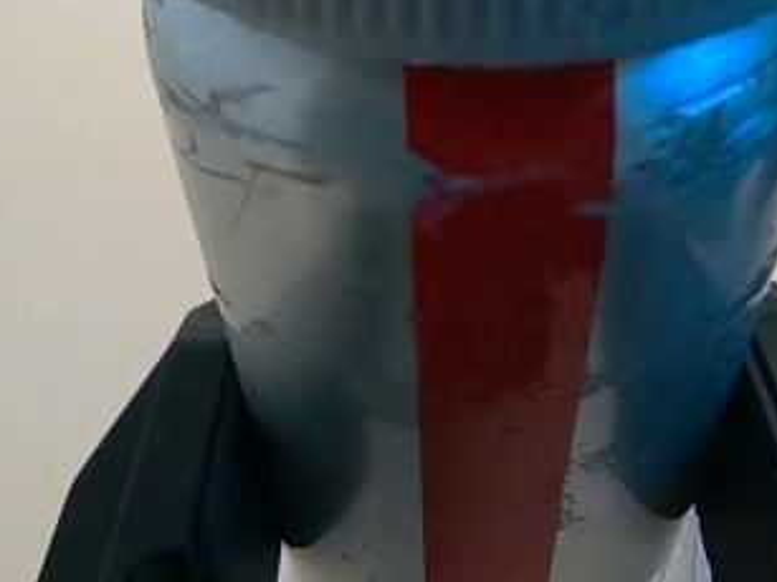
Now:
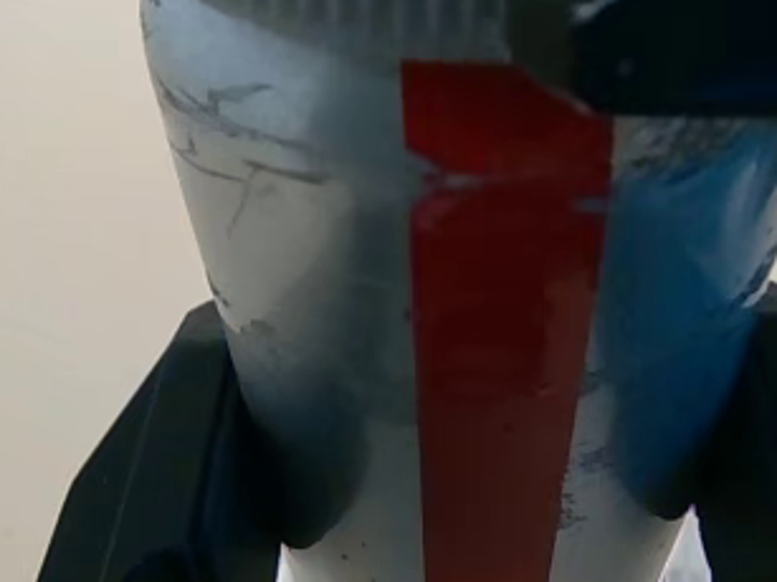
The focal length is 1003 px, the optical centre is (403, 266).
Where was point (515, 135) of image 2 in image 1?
on the gripper
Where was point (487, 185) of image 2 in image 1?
on the gripper
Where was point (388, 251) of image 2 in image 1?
on the gripper
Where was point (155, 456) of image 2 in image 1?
on the gripper
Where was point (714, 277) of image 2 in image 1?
on the gripper
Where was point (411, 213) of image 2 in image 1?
on the gripper
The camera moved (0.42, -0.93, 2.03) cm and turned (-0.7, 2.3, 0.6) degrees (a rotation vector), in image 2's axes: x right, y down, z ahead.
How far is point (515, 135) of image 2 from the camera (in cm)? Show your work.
In image 1: it moves with the camera, so can't triangulate
Estimated depth ≈ 6.0 cm
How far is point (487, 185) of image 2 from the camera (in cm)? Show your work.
In image 1: it moves with the camera, so can't triangulate
Estimated depth ≈ 6.2 cm
